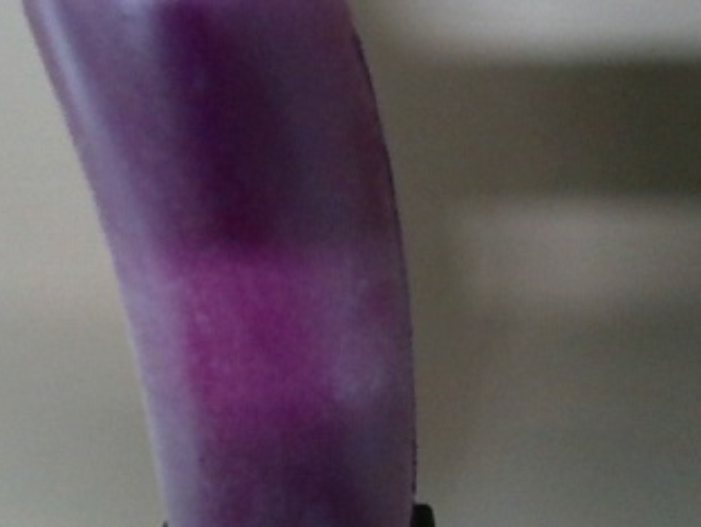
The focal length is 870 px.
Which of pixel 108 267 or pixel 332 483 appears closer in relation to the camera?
pixel 332 483

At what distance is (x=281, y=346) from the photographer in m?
0.10

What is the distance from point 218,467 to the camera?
4.14 inches

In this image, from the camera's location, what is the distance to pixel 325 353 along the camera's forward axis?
10.0 cm

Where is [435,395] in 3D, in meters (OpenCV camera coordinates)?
(0.019, 0.029, 0.196)

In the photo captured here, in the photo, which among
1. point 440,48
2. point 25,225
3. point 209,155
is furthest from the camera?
point 25,225

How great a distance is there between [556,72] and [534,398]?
0.232 ft

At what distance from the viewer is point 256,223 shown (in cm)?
9.2

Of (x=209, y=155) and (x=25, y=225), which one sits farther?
(x=25, y=225)

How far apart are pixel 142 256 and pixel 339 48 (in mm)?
31

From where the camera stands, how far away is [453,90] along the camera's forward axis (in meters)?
0.17

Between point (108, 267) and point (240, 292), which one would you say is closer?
point (240, 292)

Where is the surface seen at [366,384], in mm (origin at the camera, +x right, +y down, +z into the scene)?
(2, 14, 106)

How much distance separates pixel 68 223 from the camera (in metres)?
0.20

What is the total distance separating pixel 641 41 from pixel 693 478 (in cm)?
9.5

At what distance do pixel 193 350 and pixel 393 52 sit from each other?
0.09 m

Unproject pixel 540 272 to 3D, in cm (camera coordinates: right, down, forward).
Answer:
(4.0, 0.2, 18.2)

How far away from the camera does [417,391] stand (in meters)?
0.20

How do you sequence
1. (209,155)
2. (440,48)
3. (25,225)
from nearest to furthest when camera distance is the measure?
1. (209,155)
2. (440,48)
3. (25,225)

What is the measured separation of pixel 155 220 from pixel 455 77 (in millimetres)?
96

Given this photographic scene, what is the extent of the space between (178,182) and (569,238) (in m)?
0.11

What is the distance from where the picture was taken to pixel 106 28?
0.273ft

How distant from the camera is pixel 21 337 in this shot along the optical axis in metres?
0.21
